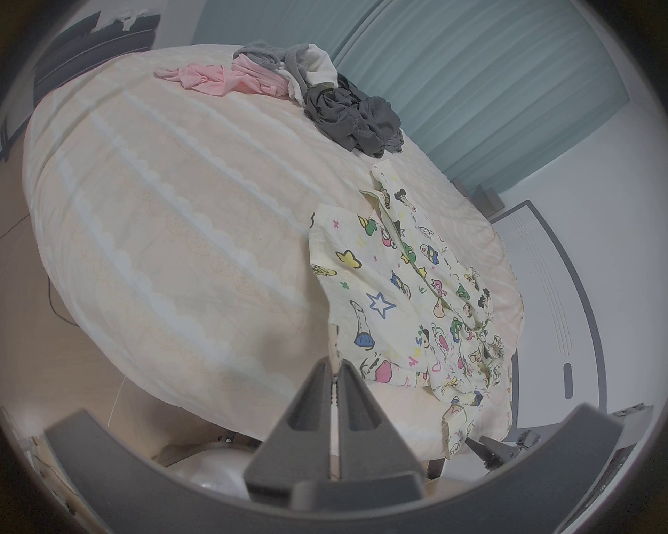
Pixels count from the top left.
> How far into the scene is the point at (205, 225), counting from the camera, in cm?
14.7 centimeters from the camera.
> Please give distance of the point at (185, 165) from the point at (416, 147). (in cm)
They're about 119.7 centimeters apart.
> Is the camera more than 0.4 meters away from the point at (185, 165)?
No
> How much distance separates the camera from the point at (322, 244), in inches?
Somewhere near 5.9 inches.
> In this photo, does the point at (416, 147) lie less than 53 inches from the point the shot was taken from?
Yes
